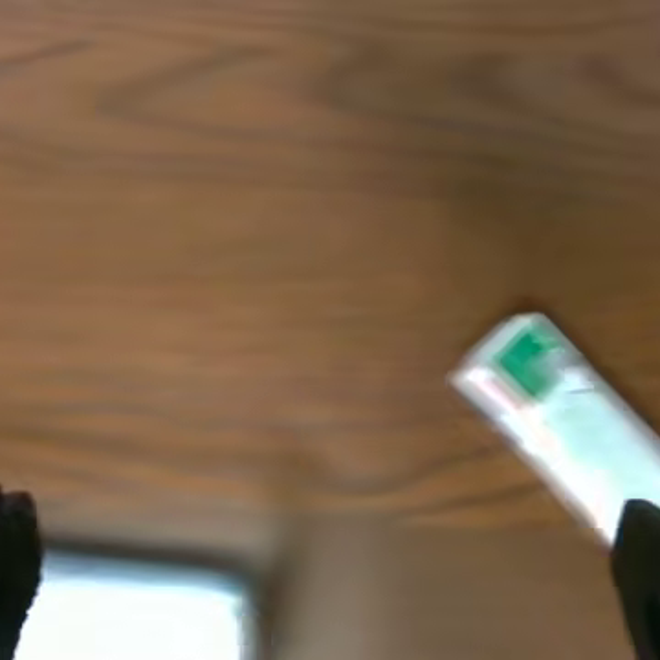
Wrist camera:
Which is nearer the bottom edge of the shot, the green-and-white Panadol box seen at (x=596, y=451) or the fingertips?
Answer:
The fingertips are closer to the bottom edge than the green-and-white Panadol box seen at (x=596, y=451).
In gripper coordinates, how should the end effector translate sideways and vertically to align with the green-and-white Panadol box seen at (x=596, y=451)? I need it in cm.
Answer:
The sideways and vertical offset from the gripper's axis to the green-and-white Panadol box seen at (x=596, y=451) is 13.6 centimeters to the right and 11.0 centimeters down.
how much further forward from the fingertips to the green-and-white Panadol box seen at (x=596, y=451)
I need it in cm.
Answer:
Measured along the approach axis, the fingertips are short of the green-and-white Panadol box seen at (x=596, y=451) by 17.5 centimeters.
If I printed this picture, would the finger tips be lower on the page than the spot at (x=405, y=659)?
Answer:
No.
